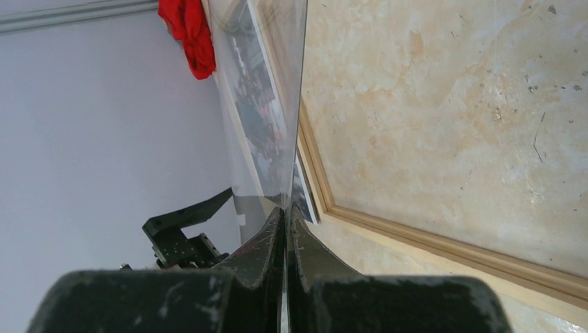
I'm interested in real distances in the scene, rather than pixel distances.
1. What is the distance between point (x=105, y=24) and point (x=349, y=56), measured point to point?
The real-world distance between point (x=105, y=24) and point (x=349, y=56) is approximately 78.6 centimetres.
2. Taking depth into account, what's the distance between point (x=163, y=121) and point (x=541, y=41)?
Taking depth into account, point (x=163, y=121) and point (x=541, y=41) are 84.4 centimetres apart.
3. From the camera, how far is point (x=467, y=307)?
In this image, the depth of point (x=467, y=307) is roughly 3.1 centimetres.
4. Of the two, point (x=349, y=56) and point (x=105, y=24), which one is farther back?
Depth comparison of point (x=349, y=56) and point (x=105, y=24): the farther is point (x=105, y=24).
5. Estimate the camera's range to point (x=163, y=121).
Looking through the camera, point (x=163, y=121) is about 83.8 centimetres away.
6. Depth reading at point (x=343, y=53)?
The distance from the camera to point (x=343, y=53) is 31.4 centimetres.
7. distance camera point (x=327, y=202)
Looking through the camera, point (x=327, y=202) is about 45.9 centimetres away.
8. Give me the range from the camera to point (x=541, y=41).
Point (x=541, y=41) sits 16.3 centimetres from the camera.
